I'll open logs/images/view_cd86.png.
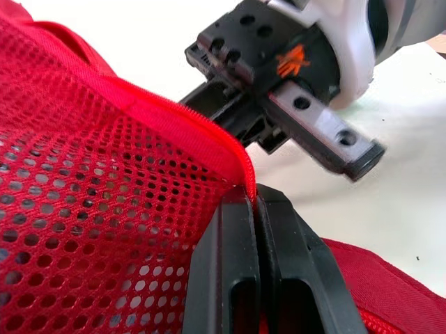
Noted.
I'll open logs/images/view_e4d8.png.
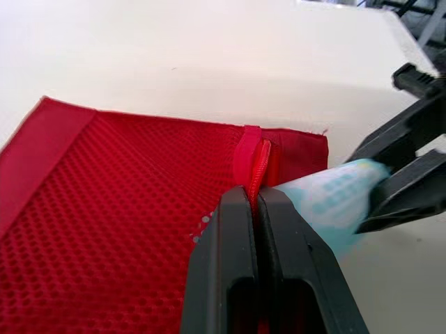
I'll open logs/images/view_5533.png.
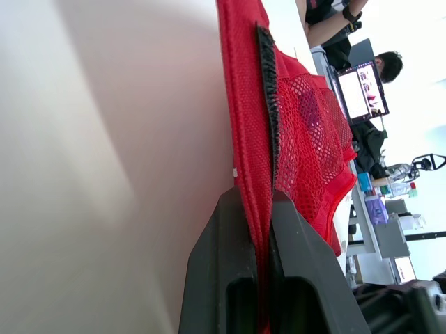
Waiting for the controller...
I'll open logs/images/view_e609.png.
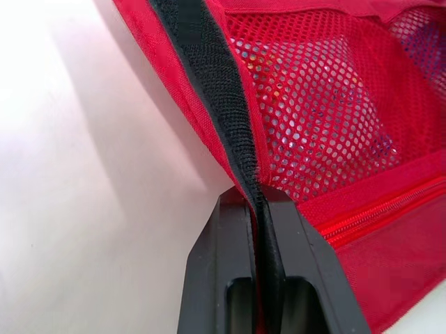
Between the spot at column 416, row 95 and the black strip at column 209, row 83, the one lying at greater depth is the spot at column 416, row 95.
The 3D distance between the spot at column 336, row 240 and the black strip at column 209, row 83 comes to 74 millimeters.
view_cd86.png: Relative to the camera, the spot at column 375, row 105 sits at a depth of 205 millimeters.
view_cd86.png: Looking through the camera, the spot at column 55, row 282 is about 73 millimeters away.
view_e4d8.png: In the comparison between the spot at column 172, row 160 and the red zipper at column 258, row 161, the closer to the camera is the red zipper at column 258, row 161.
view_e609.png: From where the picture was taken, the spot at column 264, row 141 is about 107 millimeters away.
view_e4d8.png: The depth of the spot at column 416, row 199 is 104 millimeters.
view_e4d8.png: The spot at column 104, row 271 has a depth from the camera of 108 millimeters.
